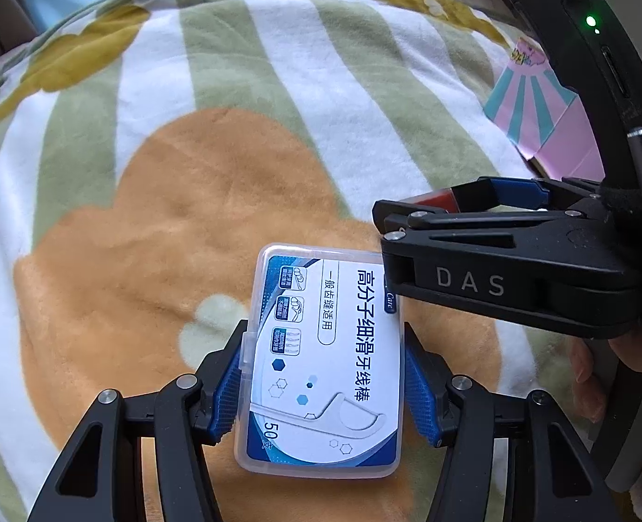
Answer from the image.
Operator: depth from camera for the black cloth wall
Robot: No black cloth wall visible.
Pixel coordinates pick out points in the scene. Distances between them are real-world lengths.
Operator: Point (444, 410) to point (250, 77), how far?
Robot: About 0.245m.
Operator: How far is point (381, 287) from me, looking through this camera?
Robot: About 0.109m.
